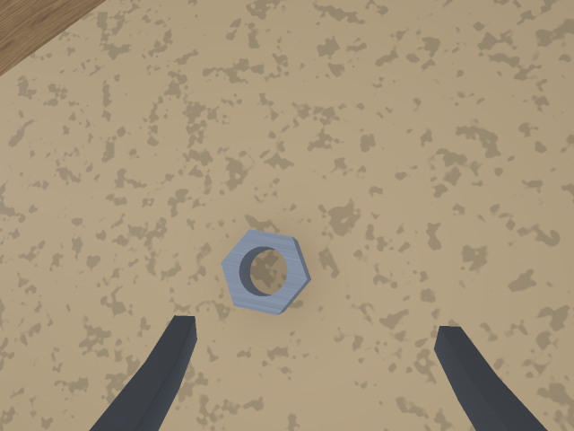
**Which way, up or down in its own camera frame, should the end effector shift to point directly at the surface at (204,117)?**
up

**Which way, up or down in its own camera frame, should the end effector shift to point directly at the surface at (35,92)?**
up

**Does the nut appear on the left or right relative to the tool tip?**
left

